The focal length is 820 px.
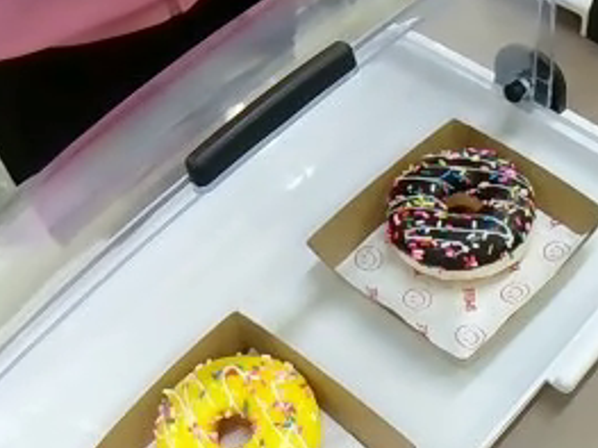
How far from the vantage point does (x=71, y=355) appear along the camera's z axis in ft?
1.721

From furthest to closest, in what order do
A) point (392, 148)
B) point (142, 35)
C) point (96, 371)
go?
point (142, 35) → point (392, 148) → point (96, 371)

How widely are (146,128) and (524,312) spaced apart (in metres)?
0.257

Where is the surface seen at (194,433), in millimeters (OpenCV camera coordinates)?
(-59, 112, 439)

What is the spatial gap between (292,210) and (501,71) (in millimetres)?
174

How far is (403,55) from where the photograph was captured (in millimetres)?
628

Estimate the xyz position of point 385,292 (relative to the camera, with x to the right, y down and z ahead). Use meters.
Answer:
(0.054, 0.042, 0.512)

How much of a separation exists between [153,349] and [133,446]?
72mm

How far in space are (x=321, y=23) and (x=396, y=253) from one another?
175mm

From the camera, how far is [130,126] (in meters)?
0.377

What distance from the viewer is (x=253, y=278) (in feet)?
1.760

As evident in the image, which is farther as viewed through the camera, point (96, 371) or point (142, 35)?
point (142, 35)

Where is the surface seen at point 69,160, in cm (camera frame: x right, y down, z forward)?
(-11.1, -3.3, 38.8)

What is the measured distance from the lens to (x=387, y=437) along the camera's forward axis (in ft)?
1.429

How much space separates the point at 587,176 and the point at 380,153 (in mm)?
146

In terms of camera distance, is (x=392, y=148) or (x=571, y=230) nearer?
(x=571, y=230)

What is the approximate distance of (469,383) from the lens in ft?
1.520

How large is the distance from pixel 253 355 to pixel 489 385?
13.8 cm

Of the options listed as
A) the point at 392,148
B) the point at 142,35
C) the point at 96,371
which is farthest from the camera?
the point at 142,35

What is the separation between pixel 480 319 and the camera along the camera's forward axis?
48.7 centimetres

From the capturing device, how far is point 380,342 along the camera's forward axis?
49.2 centimetres

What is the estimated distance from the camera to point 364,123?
605 mm
